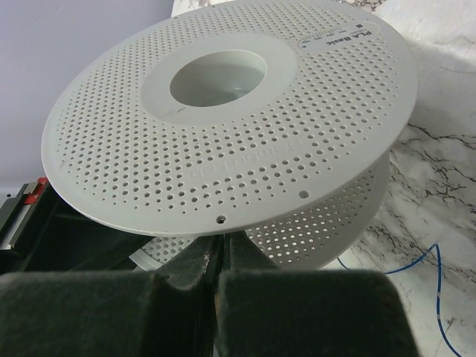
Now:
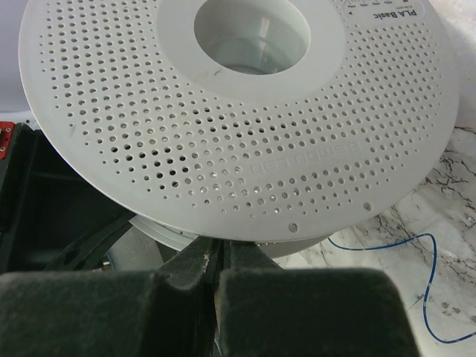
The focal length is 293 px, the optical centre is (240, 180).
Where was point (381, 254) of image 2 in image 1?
[401, 277]
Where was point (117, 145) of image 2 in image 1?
moved
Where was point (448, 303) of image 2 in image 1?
out of view
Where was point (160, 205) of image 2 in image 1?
moved
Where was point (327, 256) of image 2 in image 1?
hidden
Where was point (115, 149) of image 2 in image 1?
moved
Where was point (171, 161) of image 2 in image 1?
moved
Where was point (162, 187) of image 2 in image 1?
moved
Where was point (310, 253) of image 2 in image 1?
hidden
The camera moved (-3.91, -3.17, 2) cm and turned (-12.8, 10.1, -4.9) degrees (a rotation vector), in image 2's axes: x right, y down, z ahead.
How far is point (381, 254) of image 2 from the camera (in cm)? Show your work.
Same point in image 1: (401, 277)
Lens distortion: small
Corrected for the turn = (401, 277) rotated by (12.8, -10.1, 4.9) degrees = (328, 214)
Disparity in x = 328 − 381 = -53 px
Pixels from centre = 328 − 240 = 88 px
Depth = (focal length × move right − pixels from centre × move ahead) / disparity = (293 × (-3.91) − 88 × 2) / (-53) = (-1145.63 − 176) / (-53) = -1321.63 / (-53) = 24.9 cm
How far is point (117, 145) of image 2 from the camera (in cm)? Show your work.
Same point in image 1: it moved, so can't triangulate
Depth ≈ 10.2 cm
